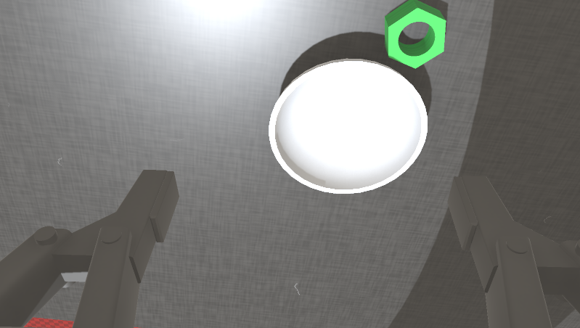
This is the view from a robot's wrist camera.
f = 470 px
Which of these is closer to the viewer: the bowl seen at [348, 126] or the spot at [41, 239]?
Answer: spot at [41, 239]
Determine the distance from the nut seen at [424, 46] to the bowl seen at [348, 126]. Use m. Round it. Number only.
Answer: 0.06
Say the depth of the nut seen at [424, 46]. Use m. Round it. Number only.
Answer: 0.23
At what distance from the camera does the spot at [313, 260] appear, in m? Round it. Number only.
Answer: 0.33
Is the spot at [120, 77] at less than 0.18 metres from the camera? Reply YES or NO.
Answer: NO.
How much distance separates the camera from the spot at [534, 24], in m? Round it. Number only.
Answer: 0.23
